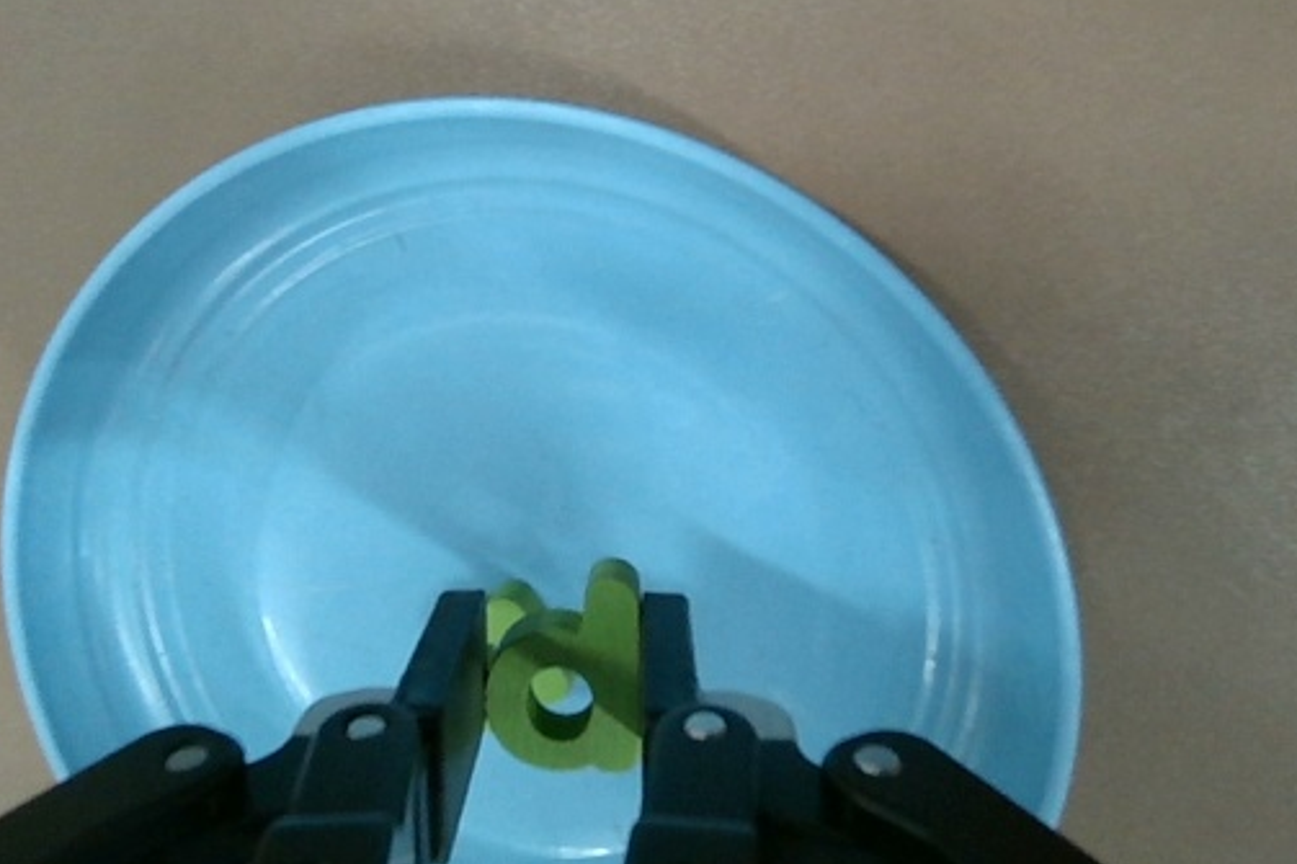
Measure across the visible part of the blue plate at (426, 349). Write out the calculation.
Physical span ≈ 17.8 cm
Edge pixels: (22, 423), (1034, 471)
Span in pixels = sqrt((1034 - 22)^2 + (471 - 423)^2) = 1013 px
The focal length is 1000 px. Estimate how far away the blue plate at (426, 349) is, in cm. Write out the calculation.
Distance from the camera = focal length * physical span / span in pixels = 1000 * 17.8 / 1013 = 17.6 cm
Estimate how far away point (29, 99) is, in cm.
20.0
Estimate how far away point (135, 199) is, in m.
0.201
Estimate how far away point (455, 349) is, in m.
0.187
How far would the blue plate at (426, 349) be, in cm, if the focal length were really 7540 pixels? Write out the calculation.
Distance from the camera = focal length * physical span / span in pixels = 7540 * 17.8 / 1013 = 132.5 cm
